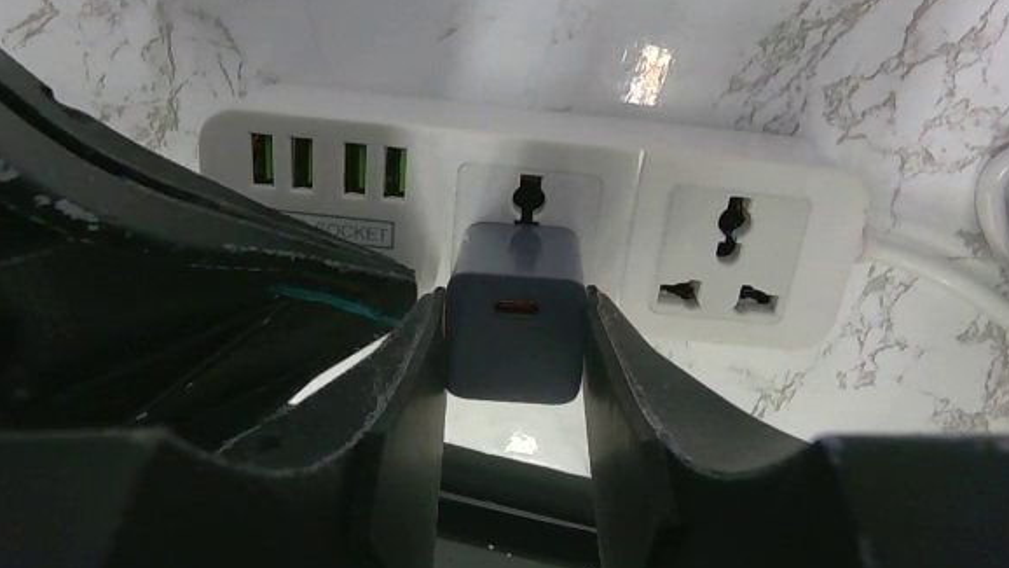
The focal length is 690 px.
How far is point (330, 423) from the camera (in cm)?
8.0
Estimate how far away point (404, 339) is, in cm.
11.5
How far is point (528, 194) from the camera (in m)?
0.16
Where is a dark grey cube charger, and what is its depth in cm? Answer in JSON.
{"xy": [517, 327], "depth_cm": 13.5}
